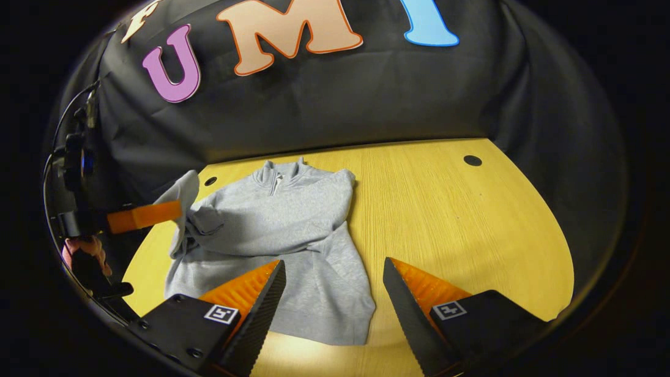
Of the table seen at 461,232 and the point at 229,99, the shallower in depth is the table seen at 461,232.
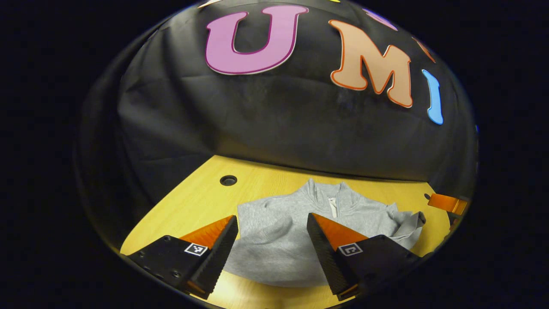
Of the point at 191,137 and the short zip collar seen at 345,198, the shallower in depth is the short zip collar seen at 345,198.
